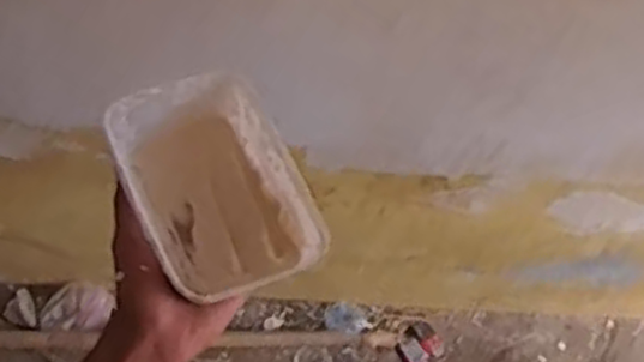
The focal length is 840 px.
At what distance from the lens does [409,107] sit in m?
0.90

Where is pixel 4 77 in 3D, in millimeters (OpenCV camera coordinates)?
(-327, -107, 842)

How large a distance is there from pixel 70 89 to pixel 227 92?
297mm

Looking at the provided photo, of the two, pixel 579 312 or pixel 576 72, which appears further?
pixel 579 312

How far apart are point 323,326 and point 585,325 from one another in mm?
529

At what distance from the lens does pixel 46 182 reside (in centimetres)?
123.2

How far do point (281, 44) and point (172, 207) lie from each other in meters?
0.22

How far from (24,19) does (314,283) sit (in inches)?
38.84

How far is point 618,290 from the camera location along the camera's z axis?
61.78 inches

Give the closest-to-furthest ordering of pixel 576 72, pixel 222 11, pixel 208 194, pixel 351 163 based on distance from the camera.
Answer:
pixel 208 194, pixel 222 11, pixel 576 72, pixel 351 163

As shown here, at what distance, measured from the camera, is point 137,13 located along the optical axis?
747 millimetres

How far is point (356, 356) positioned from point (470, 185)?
66.7 cm

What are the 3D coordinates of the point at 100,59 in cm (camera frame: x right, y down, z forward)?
(-21.8, -12.0, 81.1)

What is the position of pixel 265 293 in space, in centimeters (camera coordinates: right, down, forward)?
(-11.0, 21.8, 164.3)

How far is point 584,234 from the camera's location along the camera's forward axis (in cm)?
127.1

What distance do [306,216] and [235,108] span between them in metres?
0.10

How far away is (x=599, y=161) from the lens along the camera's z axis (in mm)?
1040

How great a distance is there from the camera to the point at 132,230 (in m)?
0.58

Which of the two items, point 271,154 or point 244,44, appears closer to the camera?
point 271,154

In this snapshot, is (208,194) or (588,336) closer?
(208,194)

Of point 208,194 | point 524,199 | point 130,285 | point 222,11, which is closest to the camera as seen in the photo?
point 130,285

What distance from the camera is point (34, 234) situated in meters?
1.33

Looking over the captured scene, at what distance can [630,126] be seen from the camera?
0.95 metres
